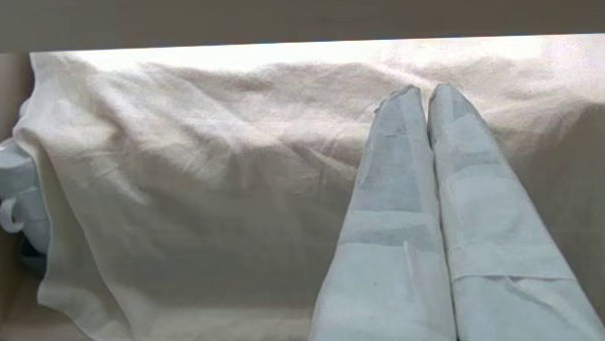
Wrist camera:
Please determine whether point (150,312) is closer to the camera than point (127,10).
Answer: no
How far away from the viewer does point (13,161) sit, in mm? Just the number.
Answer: 739
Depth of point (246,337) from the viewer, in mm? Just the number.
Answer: 754
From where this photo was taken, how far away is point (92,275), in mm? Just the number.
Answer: 790
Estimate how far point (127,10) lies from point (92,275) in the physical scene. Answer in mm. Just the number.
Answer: 439
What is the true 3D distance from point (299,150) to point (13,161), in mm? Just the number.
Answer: 313
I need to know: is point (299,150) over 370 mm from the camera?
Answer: yes
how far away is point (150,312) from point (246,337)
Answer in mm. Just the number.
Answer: 118
